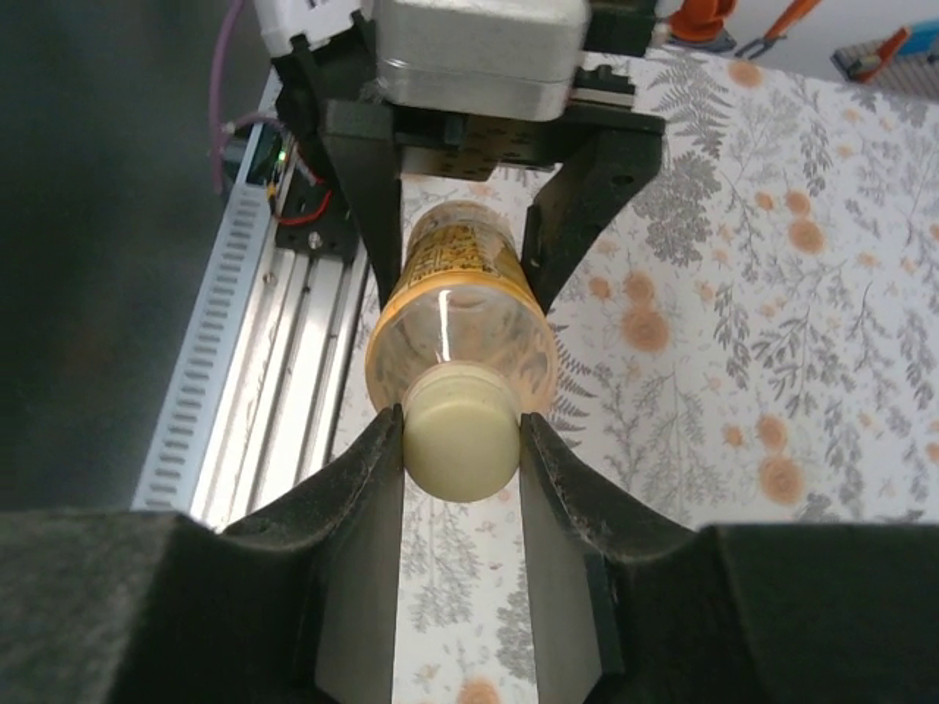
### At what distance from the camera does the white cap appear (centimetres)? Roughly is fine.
It's 14 cm away.

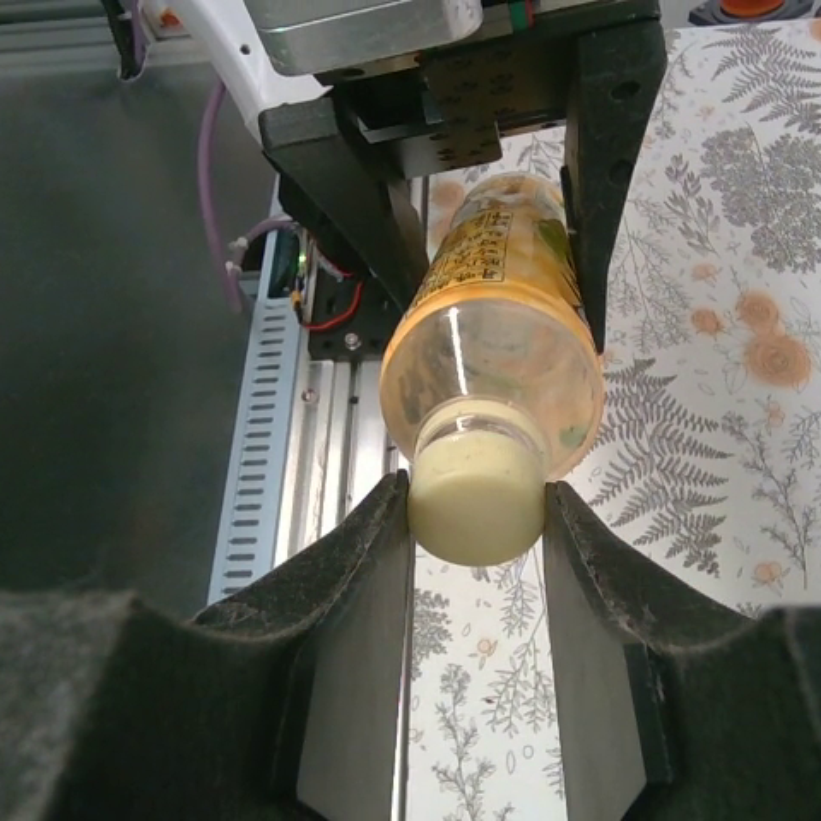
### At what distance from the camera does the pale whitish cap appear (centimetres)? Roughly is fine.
It's 13 cm away.

